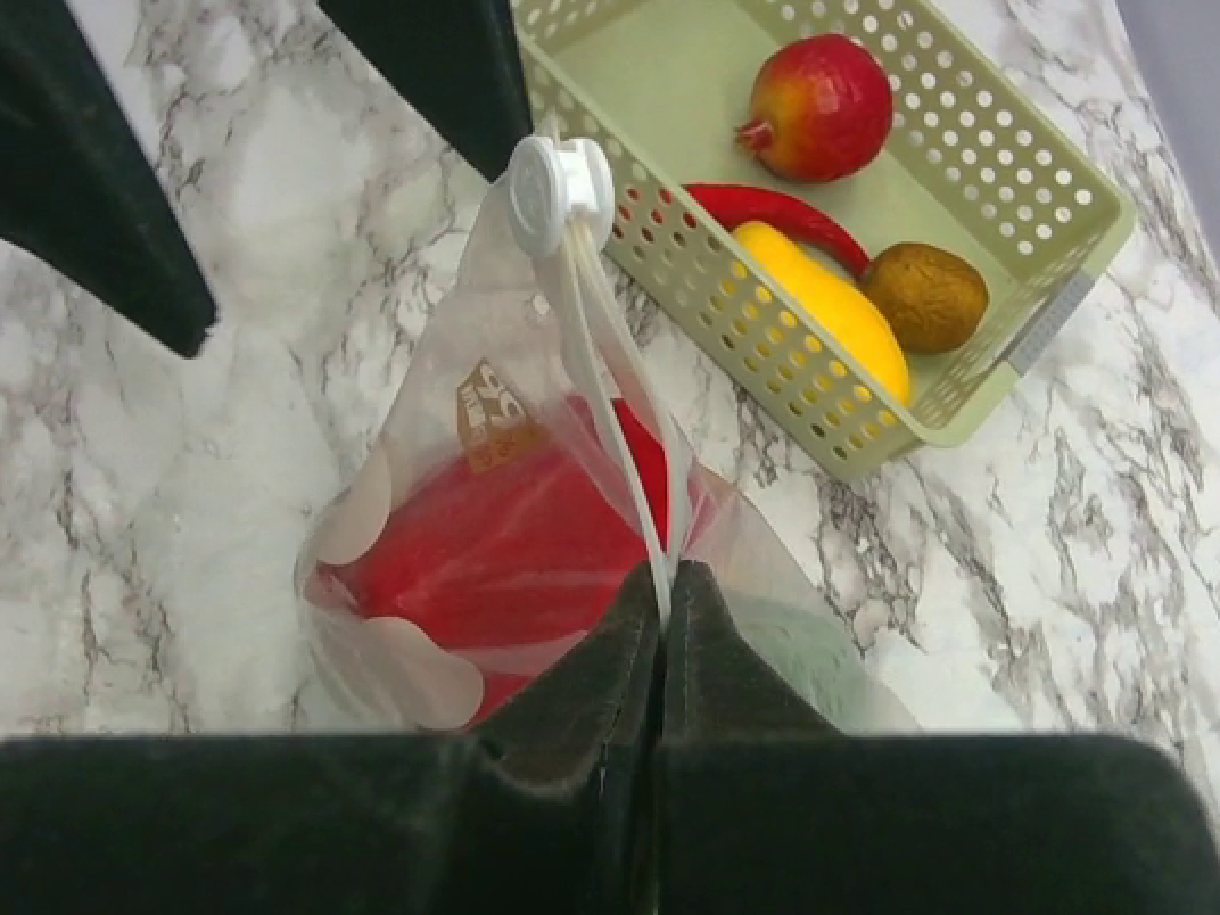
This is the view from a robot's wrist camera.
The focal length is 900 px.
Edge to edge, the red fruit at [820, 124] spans 0.073 m.
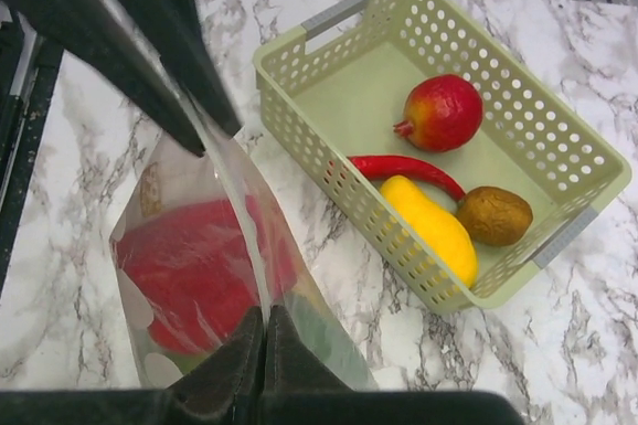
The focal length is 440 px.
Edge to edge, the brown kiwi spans 0.064 m.
